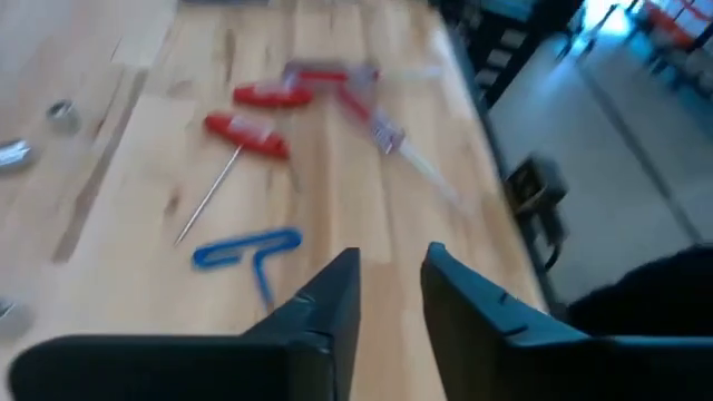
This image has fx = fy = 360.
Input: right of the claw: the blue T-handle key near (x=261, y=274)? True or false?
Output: false
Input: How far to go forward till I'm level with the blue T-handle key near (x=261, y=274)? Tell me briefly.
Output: About 127 mm.
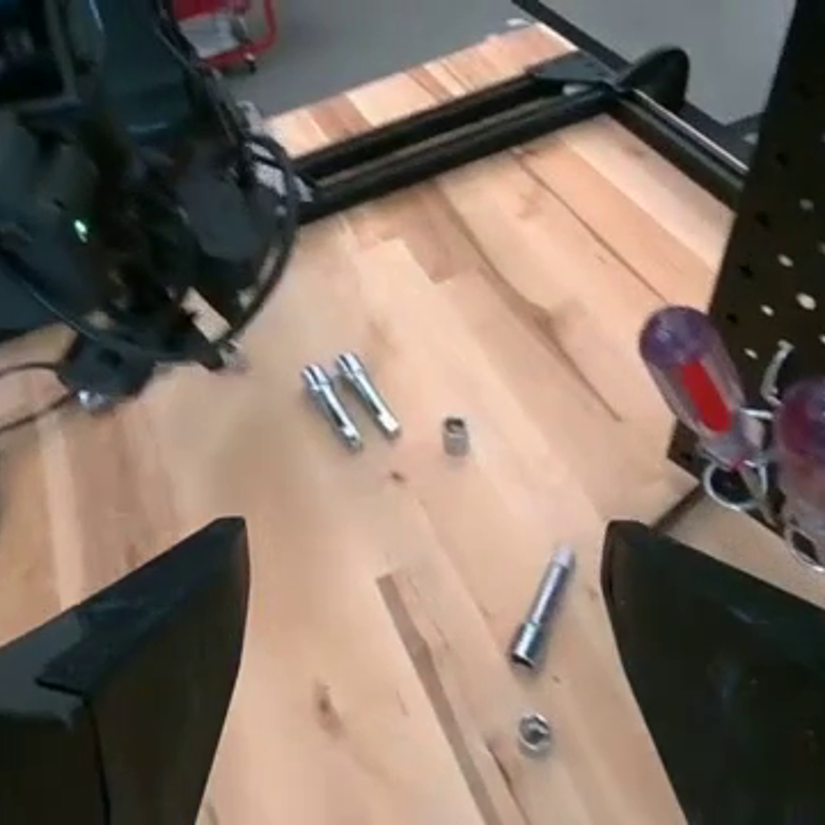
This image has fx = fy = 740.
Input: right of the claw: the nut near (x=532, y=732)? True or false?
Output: true
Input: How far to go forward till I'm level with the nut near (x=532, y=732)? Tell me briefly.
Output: About 183 mm.
